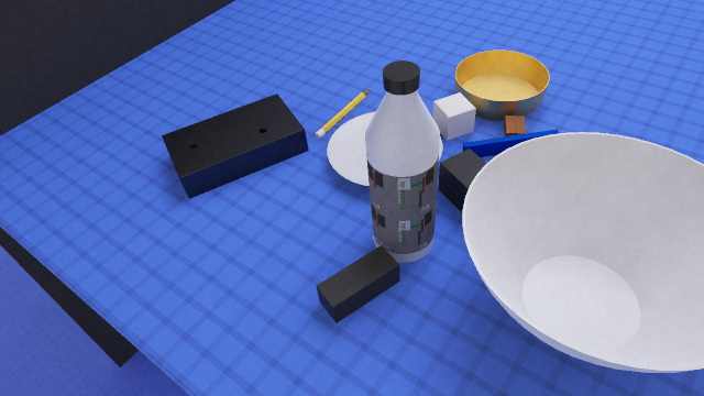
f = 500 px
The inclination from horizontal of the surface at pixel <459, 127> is 90°.
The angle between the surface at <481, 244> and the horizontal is 61°.
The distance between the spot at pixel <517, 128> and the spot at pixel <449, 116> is 9.1 cm.
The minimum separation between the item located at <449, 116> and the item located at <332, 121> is 11.4 cm.
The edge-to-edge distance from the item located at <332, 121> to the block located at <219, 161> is 1.8 cm.
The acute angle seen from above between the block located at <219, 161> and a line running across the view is 28°.
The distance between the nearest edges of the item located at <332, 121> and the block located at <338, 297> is 22.3 cm.
